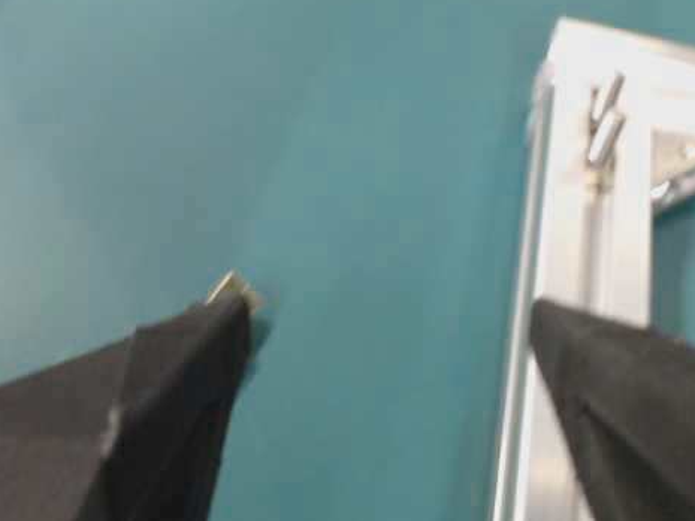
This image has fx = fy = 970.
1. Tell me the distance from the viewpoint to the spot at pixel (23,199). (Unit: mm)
Around 275 millimetres.
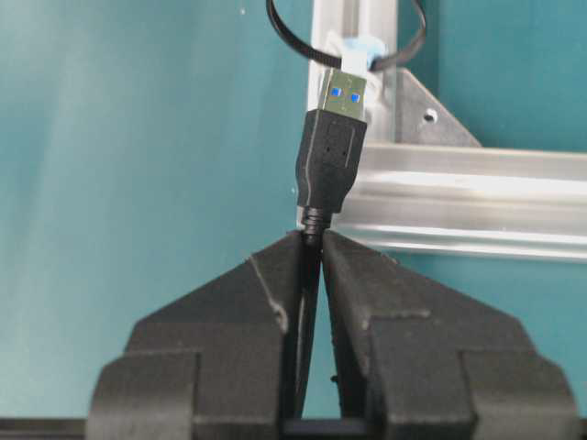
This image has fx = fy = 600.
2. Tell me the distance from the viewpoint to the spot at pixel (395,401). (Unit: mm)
Around 67 millimetres.
